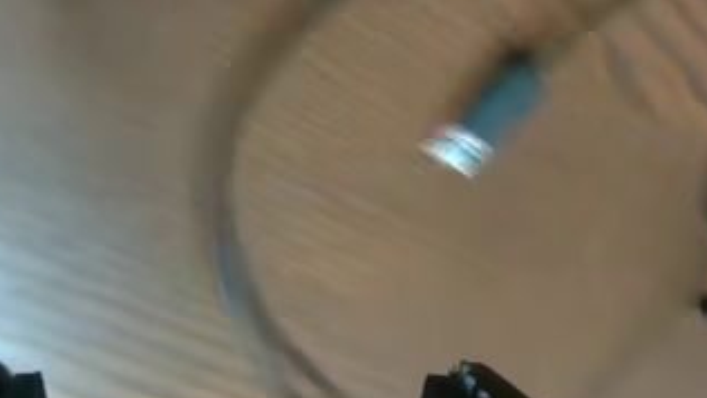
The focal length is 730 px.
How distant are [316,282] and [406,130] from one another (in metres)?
0.061

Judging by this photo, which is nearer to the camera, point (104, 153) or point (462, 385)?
point (462, 385)

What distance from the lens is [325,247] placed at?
253 mm

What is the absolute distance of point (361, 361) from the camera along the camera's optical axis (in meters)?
0.278

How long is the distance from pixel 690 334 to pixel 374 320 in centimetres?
16.8

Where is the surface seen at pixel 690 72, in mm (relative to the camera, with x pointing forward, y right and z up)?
(302, 128, 50)

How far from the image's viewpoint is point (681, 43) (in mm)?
294

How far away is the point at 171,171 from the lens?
217mm

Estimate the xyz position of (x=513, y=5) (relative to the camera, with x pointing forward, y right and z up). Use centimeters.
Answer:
(25.3, 5.3, 6.6)

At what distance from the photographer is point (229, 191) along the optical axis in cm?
22.9

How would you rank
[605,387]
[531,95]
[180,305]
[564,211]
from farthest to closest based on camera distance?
[605,387], [564,211], [531,95], [180,305]

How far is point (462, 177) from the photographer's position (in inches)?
10.59

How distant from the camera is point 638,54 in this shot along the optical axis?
0.286 m

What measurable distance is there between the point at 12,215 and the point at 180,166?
0.051 meters

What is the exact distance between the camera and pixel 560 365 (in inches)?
12.93

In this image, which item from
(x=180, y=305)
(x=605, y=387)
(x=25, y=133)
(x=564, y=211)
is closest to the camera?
(x=25, y=133)

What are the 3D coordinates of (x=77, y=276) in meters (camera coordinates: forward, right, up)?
(0.215, -0.085, -0.024)

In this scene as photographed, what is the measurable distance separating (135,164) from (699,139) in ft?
0.752

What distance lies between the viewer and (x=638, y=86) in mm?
292

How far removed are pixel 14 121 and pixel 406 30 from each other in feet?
0.410

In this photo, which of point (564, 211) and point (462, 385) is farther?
point (564, 211)

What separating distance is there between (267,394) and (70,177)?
11.0 cm

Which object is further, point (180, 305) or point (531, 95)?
point (531, 95)
